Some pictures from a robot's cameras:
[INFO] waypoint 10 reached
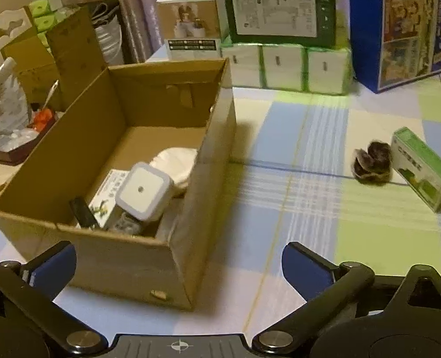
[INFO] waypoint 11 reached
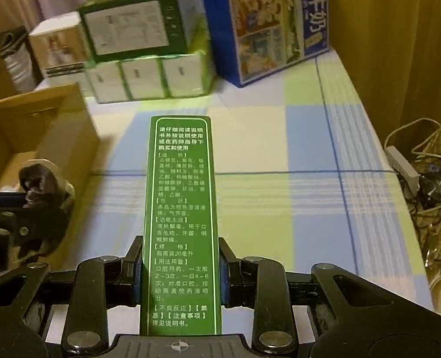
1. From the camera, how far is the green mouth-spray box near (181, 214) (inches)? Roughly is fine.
approx. 5 in
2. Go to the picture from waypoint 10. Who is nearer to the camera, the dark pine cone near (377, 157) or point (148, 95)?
the dark pine cone near (377, 157)
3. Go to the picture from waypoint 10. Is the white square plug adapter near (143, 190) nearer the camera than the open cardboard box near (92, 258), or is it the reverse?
the open cardboard box
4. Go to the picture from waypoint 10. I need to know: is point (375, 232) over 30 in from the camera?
no
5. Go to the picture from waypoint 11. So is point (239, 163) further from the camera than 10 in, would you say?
yes
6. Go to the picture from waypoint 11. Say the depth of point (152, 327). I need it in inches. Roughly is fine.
approx. 4 in
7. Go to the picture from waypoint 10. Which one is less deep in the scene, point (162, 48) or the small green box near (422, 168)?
the small green box near (422, 168)
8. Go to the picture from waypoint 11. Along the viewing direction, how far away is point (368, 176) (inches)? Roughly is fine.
approx. 18 in
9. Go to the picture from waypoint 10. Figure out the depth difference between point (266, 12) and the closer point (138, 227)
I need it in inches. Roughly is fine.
approx. 5 in
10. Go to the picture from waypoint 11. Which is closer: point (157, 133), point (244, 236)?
point (157, 133)
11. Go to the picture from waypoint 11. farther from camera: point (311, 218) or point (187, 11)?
point (187, 11)
